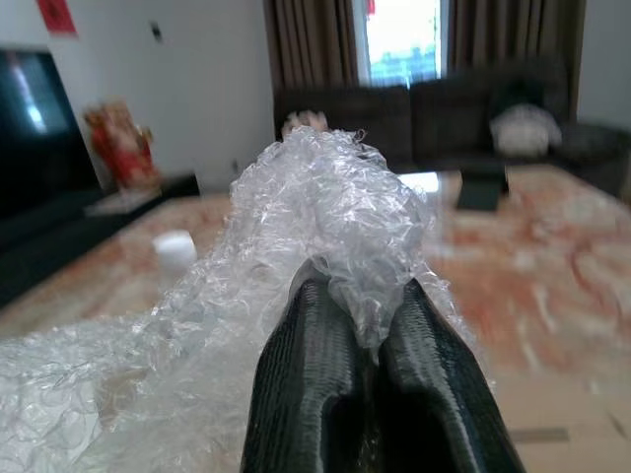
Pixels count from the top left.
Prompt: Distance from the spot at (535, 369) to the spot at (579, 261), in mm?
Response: about 213 millimeters

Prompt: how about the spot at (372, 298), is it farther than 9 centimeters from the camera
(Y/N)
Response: N

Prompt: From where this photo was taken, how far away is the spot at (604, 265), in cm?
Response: about 45.3 centimeters

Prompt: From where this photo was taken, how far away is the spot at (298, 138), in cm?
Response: about 14.0 centimeters

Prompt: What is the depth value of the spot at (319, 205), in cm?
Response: about 9.6 centimeters

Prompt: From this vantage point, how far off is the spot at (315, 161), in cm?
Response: about 12.2 centimeters

